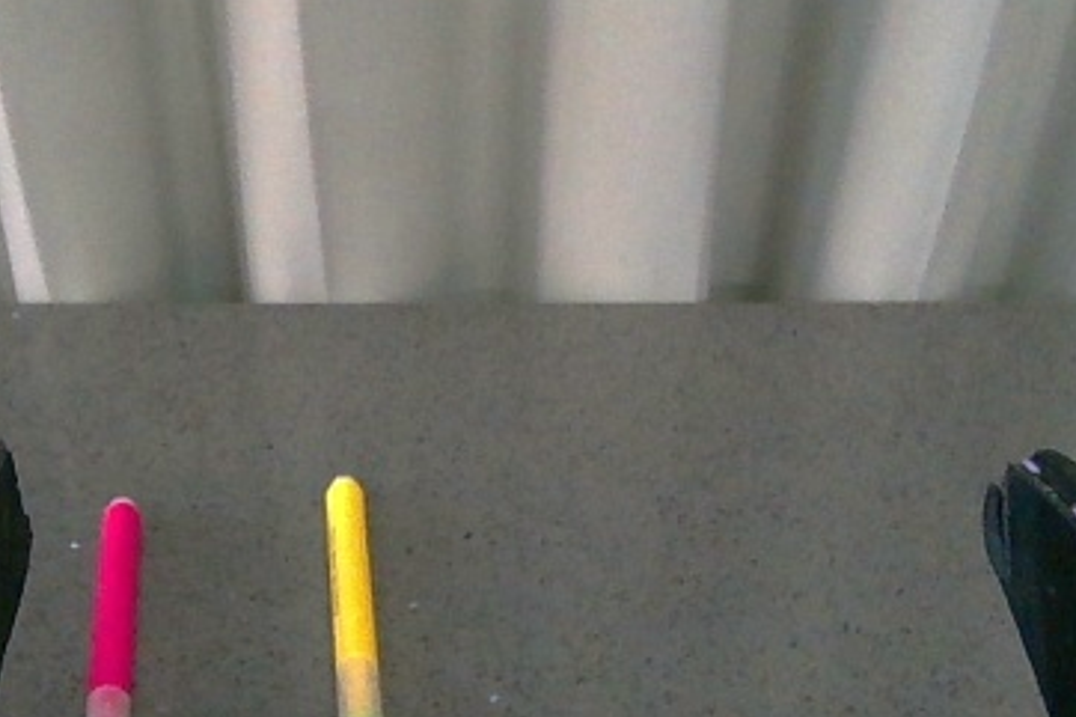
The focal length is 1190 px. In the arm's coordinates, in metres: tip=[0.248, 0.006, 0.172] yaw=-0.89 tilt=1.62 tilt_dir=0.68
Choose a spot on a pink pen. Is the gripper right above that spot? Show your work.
Pink pen: pixel (114, 638)
Spot straight below the gripper: below the picture
Offset right in the picture ≈ -0.119 m
Offset up in the picture ≈ 0.236 m
Picture right, in the arm's axes = (cos(yaw), sin(yaw)) = (cos(-0.89), sin(-0.89)) = (0.629, -0.777)
Picture up, in the arm's axes = (-sin(yaw), cos(yaw)) = (0.777, 0.629)
Move = offset right · picture right + offset up · picture up = -0.119 · (0.629, -0.777) + 0.236 · (0.777, 0.629) = (0.109, 0.241) m
Goal = tip + move = (0.248, 0.006) + (0.109, 0.241) = (0.357, 0.247) m
Length of the move = √(0.109² + 0.241²) = 0.265 m
Lined up (within 0.02 m)? 0.265 ≥ 0.02, so no
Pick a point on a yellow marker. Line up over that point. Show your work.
Yellow marker: pixel (355, 623)
Spot straight below the gripper: below the picture
Offset right in the picture ≈ -0.031 m
Offset up in the picture ≈ 0.245 m
Picture right, in the arm's axes = (cos(yaw), sin(yaw)) = (cos(-0.89), sin(-0.89)) = (0.629, -0.777)
Picture up, in the arm's axes = (-sin(yaw), cos(yaw)) = (0.777, 0.629)
Move = offset right · picture right + offset up · picture up = -0.031 · (0.629, -0.777) + 0.245 · (0.777, 0.629) = (0.171, 0.178) m
Goal = tip + move = (0.248, 0.006) + (0.171, 0.178) = (0.419, 0.184) m
Length of the move = √(0.171² + 0.178²) = 0.247 m
Lined up before moving (within 0.02 m)? 0.247 ≥ 0.02, so no
